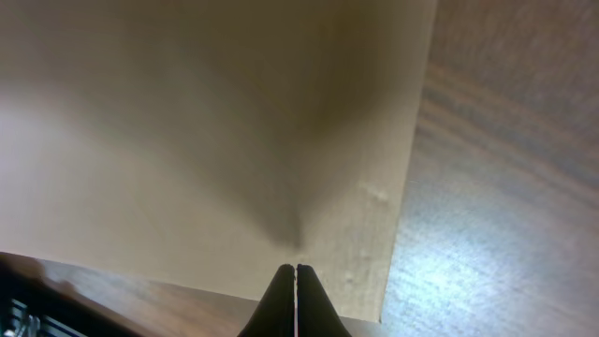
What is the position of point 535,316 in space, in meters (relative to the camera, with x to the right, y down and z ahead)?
(0.166, 0.104, 0.209)

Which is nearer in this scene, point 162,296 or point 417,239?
point 417,239

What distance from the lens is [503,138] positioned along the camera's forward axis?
17.4cm

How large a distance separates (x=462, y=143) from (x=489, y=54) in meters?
0.050

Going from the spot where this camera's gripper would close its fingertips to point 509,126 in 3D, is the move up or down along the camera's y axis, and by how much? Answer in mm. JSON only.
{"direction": "up", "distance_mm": 58}

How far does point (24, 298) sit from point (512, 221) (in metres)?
0.458

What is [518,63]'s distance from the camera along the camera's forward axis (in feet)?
0.526

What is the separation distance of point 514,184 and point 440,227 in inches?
1.98

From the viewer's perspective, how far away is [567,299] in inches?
7.85

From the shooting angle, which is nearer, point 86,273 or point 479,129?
point 479,129

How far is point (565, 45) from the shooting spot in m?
0.153

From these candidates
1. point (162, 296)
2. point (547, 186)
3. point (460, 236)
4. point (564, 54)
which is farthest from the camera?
point (162, 296)

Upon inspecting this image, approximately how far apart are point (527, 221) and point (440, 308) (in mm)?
88

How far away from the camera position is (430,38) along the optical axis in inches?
6.51

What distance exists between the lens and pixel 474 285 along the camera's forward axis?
0.694 ft

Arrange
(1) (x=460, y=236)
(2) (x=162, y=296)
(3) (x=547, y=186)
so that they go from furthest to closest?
(2) (x=162, y=296)
(1) (x=460, y=236)
(3) (x=547, y=186)

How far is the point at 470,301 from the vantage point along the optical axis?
216 millimetres

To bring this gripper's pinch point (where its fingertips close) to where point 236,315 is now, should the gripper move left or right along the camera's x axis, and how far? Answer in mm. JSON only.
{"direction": "left", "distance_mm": 55}

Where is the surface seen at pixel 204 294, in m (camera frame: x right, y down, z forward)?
(-0.084, 0.115, 0.274)

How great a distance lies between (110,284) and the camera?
29.9 cm

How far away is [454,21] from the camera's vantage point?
16.0cm

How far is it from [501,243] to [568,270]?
0.044m

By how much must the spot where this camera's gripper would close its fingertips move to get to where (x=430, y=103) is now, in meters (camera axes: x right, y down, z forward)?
(0.078, -0.072, 0.082)

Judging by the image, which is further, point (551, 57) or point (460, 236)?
point (460, 236)

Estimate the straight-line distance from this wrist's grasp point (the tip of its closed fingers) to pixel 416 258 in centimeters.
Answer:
14.9

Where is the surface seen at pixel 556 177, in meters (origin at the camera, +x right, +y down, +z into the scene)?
(0.151, 0.006, 0.175)

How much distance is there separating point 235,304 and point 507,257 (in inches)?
8.52
